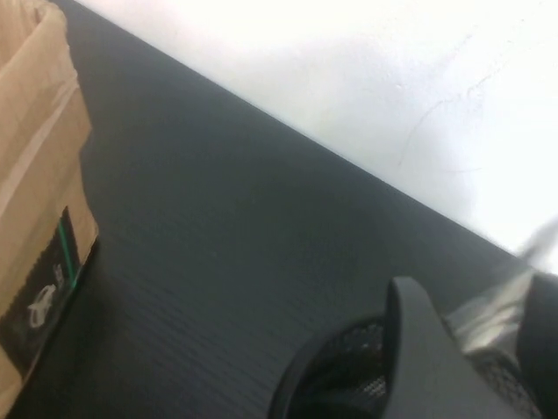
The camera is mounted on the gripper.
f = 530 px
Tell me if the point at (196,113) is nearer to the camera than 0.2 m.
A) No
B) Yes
A) No
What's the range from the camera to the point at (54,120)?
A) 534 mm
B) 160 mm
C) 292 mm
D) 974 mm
B) 160 mm
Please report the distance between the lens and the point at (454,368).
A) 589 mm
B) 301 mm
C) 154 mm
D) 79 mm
D) 79 mm
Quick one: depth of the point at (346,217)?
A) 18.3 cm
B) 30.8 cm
B) 30.8 cm
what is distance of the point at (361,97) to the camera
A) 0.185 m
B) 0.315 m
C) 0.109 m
B) 0.315 m
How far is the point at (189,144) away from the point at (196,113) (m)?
0.027 m
